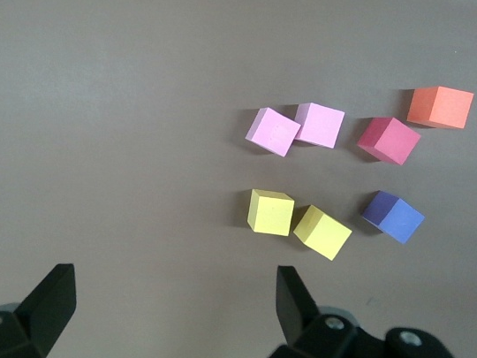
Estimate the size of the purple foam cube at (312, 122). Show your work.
Real span ≈ 7.4 cm
Edges: (295, 118), (339, 130)
Apparent span = √((339 − 295)² + (130 − 118)²) = 46 px
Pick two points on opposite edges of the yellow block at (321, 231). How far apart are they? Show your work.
Real span ≈ 6.2 cm
Edges: (311, 247), (331, 217)
Apparent span = √((331 − 311)² + (247 − 217)²) = 36 px
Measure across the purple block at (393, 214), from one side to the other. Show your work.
Real span ≈ 6.5 cm
Edges: (381, 231), (404, 200)
Apparent span = √((404 − 381)² + (231 − 200)²) = 39 px
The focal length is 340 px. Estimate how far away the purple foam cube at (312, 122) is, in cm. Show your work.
Depth = focal length × real span / apparent span = 340 × 7.4 / 46 = 54.7 cm
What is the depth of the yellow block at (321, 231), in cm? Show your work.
Depth = focal length × real span / apparent span = 340 × 6.2 / 36 = 58.6 cm
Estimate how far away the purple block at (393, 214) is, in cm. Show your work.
Depth = focal length × real span / apparent span = 340 × 6.5 / 39 = 56.7 cm
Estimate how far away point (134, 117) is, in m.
0.613
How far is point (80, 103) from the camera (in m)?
0.607
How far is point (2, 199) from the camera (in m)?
0.621
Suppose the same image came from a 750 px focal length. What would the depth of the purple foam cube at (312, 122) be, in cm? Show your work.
Depth = focal length × real span / apparent span = 750 × 7.4 / 46 = 120.7 cm
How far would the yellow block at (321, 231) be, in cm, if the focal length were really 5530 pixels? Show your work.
Depth = focal length × real span / apparent span = 5530 × 6.2 / 36 = 952.4 cm
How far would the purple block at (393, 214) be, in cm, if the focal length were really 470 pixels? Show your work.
Depth = focal length × real span / apparent span = 470 × 6.5 / 39 = 78.3 cm
